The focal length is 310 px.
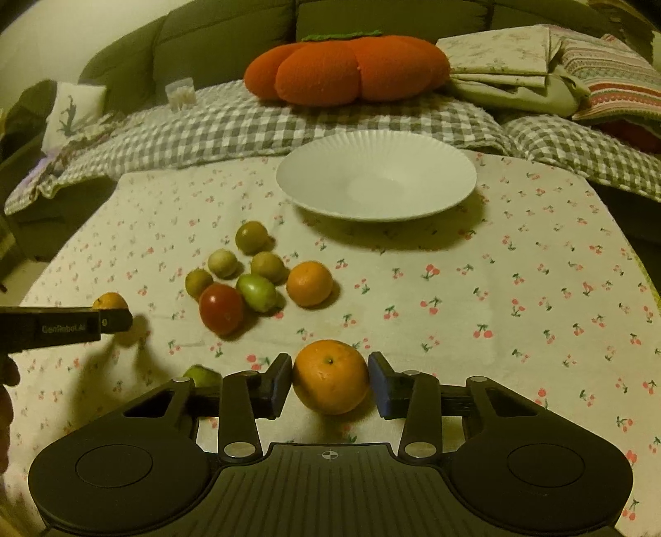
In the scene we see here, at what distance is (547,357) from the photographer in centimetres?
17.5

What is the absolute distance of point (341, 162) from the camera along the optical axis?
357 mm

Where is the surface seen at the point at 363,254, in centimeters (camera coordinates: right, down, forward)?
(2.8, -2.8, 26.5)

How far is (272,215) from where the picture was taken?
0.321 m

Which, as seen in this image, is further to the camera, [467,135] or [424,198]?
[467,135]

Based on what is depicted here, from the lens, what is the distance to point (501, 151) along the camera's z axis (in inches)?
13.49

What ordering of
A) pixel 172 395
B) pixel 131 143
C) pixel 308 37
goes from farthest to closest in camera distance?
pixel 131 143 > pixel 308 37 > pixel 172 395

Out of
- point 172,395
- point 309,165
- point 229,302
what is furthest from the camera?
point 309,165

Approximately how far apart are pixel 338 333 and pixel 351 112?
0.360m

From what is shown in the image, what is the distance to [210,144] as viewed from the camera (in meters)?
0.439

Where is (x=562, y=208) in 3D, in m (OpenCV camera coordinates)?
(0.273, -0.092, 0.281)

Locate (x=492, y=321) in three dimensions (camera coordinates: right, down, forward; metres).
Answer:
(0.118, 0.025, 0.203)

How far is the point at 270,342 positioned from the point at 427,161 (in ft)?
0.893

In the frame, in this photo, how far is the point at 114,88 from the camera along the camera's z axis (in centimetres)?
82.2

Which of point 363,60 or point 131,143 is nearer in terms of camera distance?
point 363,60

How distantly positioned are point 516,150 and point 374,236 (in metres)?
0.287

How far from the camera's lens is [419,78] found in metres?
0.363

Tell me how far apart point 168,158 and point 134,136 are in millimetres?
152

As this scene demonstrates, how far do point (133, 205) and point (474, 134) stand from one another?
52.3 centimetres

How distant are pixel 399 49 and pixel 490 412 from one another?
0.479 metres

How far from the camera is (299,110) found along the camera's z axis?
0.427 meters

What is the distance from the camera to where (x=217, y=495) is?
4.3 centimetres

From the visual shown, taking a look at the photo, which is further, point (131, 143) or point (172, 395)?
point (131, 143)
